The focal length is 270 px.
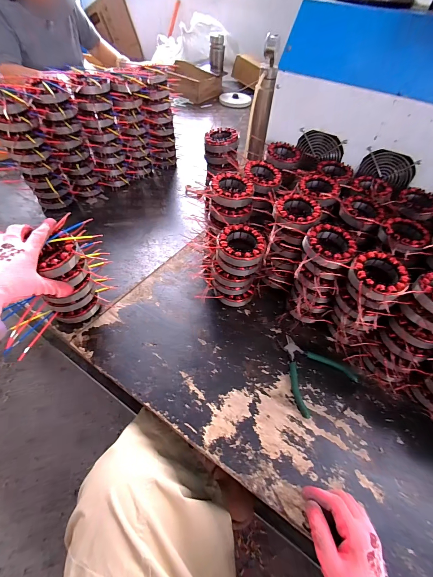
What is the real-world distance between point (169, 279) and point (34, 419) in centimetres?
77.1

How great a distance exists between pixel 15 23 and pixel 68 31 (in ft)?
0.624

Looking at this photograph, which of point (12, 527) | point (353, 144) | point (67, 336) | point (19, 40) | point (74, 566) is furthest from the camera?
point (19, 40)

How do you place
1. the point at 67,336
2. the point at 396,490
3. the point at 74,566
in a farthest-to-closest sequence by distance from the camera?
the point at 67,336 > the point at 396,490 > the point at 74,566

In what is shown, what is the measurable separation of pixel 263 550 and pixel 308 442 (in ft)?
1.858

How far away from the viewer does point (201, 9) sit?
1.740 metres

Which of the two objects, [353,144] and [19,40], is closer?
[353,144]

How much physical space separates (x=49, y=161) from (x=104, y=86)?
220 mm

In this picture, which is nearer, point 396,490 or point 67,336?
point 396,490

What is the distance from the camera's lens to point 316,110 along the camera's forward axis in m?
0.606

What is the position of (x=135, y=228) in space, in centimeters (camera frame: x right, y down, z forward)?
(-21.5, -15.8, 72.2)

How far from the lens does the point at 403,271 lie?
0.416 metres

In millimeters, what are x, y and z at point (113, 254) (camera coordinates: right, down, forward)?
(-245, -80, 644)

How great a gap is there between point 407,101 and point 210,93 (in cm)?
105.5

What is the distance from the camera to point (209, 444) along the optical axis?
0.400m

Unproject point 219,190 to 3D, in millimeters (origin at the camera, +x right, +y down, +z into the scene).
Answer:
(7, -186, 517)

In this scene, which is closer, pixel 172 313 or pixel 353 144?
pixel 172 313

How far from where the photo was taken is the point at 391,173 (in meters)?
0.599

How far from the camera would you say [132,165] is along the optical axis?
32.14 inches

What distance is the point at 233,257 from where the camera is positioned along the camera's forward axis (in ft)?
1.518

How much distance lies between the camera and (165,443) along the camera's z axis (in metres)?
0.470

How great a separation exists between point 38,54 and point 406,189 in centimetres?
148.8

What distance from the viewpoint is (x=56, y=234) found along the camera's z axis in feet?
1.414
